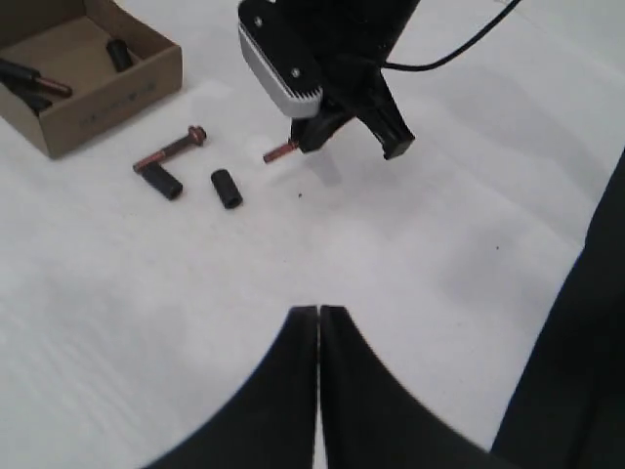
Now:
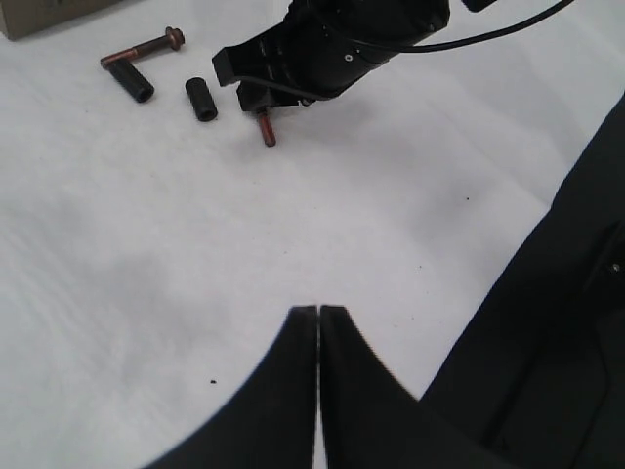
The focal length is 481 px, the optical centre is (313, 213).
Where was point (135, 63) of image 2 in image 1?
[163, 164]
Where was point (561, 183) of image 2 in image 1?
[590, 219]
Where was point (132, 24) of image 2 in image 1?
[158, 129]
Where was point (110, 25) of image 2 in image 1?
[139, 133]
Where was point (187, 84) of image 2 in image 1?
[212, 176]
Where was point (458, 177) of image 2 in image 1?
[484, 228]
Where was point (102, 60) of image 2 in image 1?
[134, 165]
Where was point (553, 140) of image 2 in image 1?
[574, 177]
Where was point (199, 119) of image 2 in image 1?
[226, 207]
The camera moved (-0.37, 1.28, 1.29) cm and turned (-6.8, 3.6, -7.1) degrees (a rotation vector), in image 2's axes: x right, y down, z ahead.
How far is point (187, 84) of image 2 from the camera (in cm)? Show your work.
Same point in image 1: (212, 176)
Lens distortion: small
Corrected for the turn = (212, 176) rotated by (6.8, -3.6, 7.1) degrees = (187, 102)
Disparity in y = 102 - 84 = 18 px
Pixels from centre = 102 - 213 = -111 px
Depth = (focal length × move down - pixels from centre × move ahead) / disparity = (481 × 1.28 - (-111) × 1.29) / 18 = (615.68 - (-143.19)) / 18 = 758.87 / 18 = 42.2 cm
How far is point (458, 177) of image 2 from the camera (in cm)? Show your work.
Same point in image 1: (484, 228)
Lens distortion: small
Corrected for the turn = (484, 228) rotated by (6.8, -3.6, 7.1) degrees = (451, 190)
Disparity in y = 190 - 177 = 13 px
Pixels from centre = 190 - 213 = -23 px
Depth = (focal length × move down - pixels from centre × move ahead) / disparity = (481 × 1.28 - (-23) × 1.29) / 13 = (615.68 - (-29.67)) / 13 = 645.35 / 13 = 49.6 cm
